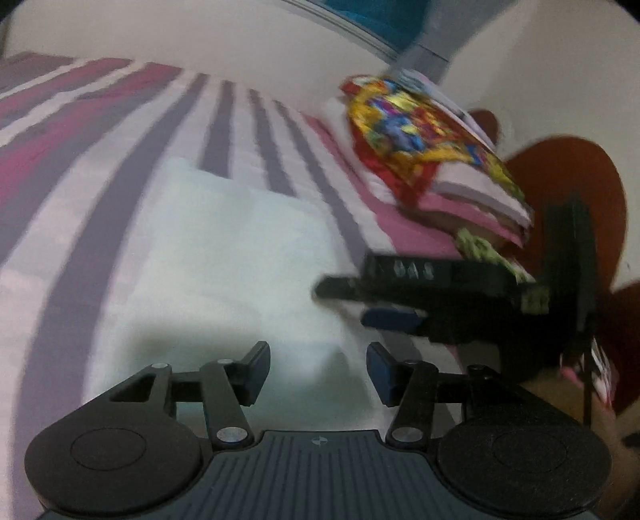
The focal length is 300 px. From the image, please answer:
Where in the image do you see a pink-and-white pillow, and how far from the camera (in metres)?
(472, 192), 0.595 metres

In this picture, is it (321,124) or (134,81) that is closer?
(134,81)

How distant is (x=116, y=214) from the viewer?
23.0cm

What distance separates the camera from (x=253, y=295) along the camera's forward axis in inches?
9.67

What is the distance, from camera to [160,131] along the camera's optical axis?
39.4 centimetres

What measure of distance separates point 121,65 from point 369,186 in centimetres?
89.4

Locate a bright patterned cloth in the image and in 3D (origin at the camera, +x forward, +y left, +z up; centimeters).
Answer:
(416, 136), at (58.8, -21.3, 31.0)

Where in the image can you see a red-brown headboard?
(568, 188)

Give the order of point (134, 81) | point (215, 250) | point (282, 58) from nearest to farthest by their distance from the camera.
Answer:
point (215, 250), point (134, 81), point (282, 58)

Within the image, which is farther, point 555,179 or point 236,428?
point 555,179

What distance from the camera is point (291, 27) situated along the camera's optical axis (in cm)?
81.1

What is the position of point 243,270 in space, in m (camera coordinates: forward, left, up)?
(0.262, 0.070, 0.005)

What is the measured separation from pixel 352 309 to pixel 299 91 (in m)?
1.033

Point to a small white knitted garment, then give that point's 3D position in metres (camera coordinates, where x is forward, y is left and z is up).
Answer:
(224, 256), at (0.261, 0.087, 0.017)

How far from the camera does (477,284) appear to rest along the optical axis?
0.143m

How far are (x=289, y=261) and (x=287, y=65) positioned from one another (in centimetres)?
99.9

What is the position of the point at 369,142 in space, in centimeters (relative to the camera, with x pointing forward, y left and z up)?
(64.4, -11.5, 31.3)

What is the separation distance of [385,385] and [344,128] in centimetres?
81.0

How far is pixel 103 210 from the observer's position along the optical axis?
0.736 feet

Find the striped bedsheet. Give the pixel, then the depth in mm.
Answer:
(80, 192), 220 mm

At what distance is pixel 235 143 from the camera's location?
19.20 inches

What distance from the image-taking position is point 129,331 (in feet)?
0.543
